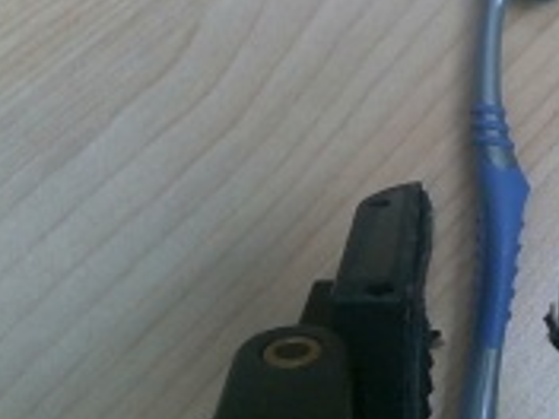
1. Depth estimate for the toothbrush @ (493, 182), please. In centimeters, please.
Somewhere near 13.6 centimeters.
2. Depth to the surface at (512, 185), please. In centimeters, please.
I'd say 13.5 centimeters.
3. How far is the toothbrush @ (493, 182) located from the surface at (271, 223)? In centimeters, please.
4.8 centimeters or so.
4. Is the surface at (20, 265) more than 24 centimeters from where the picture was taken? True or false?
false
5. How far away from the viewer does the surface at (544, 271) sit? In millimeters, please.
About 142 millimeters.
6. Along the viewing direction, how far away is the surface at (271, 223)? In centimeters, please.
It's about 15.1 centimeters away.
